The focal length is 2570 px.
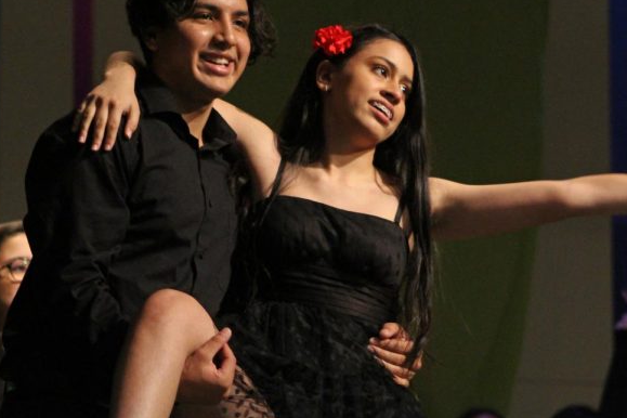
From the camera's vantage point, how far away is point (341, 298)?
5.67 metres

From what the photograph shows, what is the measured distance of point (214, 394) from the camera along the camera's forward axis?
472cm

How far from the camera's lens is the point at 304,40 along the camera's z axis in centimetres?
1234

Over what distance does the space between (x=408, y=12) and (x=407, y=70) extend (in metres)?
6.50

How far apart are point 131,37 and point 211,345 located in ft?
27.8

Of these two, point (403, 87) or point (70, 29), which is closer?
point (403, 87)

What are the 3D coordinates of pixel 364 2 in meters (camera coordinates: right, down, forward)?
(0.25, -1.01, 12.57)

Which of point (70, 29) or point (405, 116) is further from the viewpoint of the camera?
point (70, 29)

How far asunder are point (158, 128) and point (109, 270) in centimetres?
38

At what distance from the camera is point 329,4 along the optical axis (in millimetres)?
12513

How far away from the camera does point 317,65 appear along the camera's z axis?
20.7 ft

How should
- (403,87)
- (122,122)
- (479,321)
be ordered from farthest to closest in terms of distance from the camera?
1. (479,321)
2. (403,87)
3. (122,122)

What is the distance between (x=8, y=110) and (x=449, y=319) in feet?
7.93

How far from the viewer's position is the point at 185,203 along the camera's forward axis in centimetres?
494

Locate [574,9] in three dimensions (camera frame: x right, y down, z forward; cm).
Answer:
(142, -109, 1398)

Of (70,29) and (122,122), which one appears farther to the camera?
(70,29)

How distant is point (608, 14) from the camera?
539 inches

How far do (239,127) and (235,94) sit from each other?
617 cm

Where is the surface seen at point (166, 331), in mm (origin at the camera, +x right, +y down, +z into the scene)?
(-259, 216, 4520)

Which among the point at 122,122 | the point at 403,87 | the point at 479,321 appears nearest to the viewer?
the point at 122,122

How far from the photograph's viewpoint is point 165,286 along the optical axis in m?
4.86

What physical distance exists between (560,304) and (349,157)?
317 inches

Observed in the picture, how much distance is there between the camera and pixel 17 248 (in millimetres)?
7725
